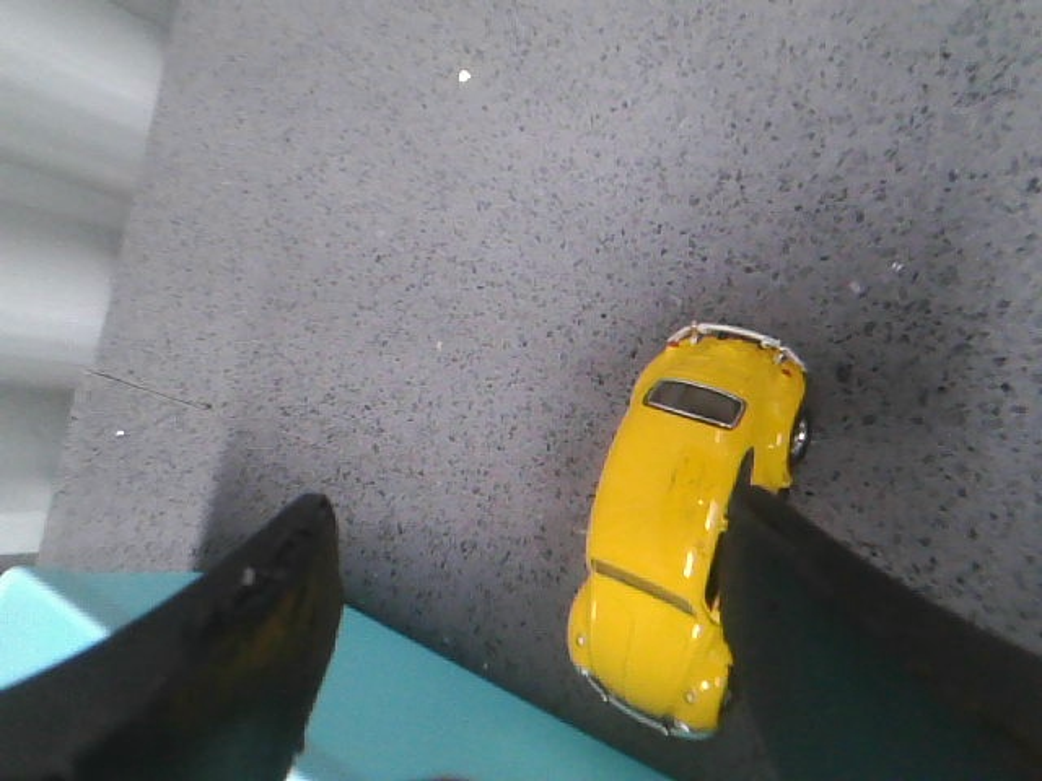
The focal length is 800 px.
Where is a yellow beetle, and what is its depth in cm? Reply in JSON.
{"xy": [713, 418], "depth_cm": 20.1}
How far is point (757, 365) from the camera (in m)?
0.212
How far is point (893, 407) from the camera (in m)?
0.210
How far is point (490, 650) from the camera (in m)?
0.264
